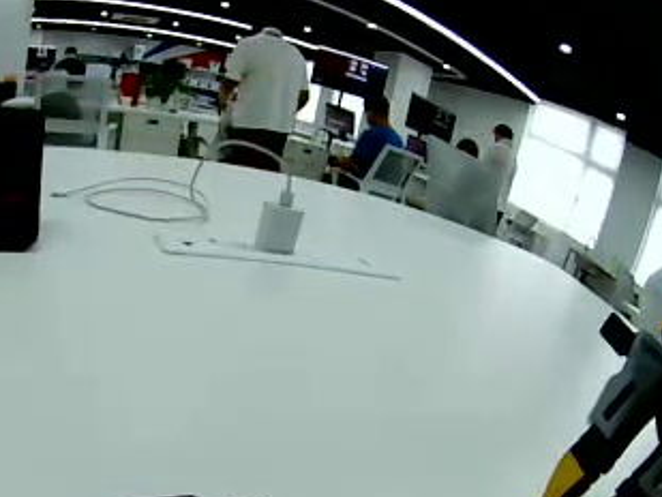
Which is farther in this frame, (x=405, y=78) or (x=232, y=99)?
(x=405, y=78)

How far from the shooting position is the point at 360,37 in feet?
22.605

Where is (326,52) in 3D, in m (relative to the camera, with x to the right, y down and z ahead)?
(0.096, -1.903, 4.176)

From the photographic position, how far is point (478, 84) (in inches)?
272.46

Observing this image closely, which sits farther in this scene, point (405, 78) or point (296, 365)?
point (405, 78)

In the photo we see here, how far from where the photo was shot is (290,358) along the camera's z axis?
29.9 centimetres

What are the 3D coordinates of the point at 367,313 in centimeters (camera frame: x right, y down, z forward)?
(3.4, 5.9, 42.5)

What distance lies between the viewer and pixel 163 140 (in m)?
3.111

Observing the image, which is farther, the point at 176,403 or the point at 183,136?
the point at 183,136

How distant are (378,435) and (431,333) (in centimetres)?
20.4

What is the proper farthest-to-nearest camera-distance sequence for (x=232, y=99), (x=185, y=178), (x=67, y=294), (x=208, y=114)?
(x=208, y=114) → (x=232, y=99) → (x=185, y=178) → (x=67, y=294)

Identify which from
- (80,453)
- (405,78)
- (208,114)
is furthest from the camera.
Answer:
(405,78)

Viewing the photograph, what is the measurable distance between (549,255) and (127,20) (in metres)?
6.413

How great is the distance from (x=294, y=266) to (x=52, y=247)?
0.245m

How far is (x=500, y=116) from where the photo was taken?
662.5cm

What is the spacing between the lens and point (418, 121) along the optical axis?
4.578 m

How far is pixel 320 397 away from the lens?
0.269 metres

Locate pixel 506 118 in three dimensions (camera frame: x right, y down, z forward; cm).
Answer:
(281.0, -208.6, 651.6)

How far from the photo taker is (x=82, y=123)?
8.270 ft

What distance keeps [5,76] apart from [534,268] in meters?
5.622

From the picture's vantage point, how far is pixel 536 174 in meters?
6.024

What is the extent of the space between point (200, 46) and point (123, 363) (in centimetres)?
687.1

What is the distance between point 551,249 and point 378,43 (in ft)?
13.059
